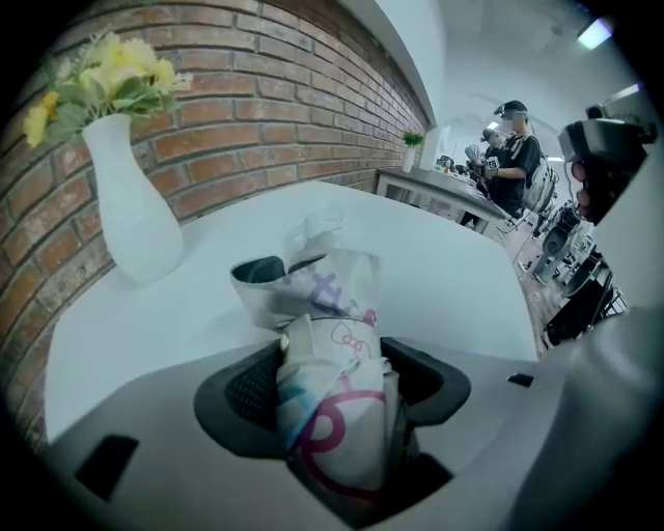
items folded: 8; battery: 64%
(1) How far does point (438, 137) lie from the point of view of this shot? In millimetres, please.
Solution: 1618 millimetres
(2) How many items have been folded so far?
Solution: So far, 8 items have been folded.
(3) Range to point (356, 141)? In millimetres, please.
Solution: 587 millimetres
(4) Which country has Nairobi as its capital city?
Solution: Nairobi is the capital of Kenya.
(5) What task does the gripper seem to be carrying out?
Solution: It seems to be gripping a rolled-up, patterned fabric-like item at a white table.
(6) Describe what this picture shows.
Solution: A gripper holds a pale bundle with pink and purple markings over a white table, with a vase of yellow flowers by a brick wall and people and equipment in the background.
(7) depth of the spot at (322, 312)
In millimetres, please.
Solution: 84 millimetres
